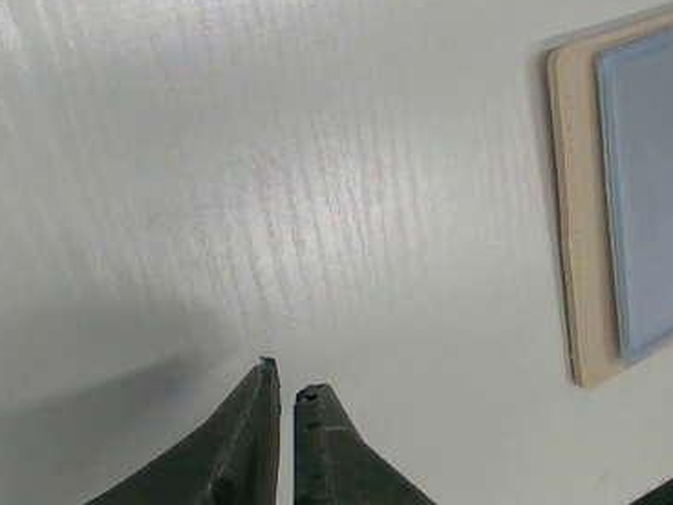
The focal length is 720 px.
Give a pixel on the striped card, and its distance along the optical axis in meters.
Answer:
(668, 191), 0.217 meters

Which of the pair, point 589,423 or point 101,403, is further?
point 589,423

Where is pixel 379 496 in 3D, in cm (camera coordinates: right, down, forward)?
(0.5, 2.9, 8.4)

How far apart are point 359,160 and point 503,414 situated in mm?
92

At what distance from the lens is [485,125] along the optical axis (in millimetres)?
191

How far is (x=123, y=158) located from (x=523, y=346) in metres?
0.127

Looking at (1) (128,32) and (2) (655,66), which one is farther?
(2) (655,66)

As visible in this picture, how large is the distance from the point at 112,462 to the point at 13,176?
6.7cm

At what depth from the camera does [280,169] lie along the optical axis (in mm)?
167

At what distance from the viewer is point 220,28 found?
15.6 centimetres

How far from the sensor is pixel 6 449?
0.149m

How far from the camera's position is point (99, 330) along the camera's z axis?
0.155 metres

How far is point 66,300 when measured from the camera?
150 mm

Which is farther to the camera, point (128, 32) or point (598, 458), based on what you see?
point (598, 458)

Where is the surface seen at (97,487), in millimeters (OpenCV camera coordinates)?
(-55, 54, 160)

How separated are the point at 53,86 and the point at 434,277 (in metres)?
0.104

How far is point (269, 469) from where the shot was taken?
140 mm

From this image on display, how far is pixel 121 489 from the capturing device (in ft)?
0.286
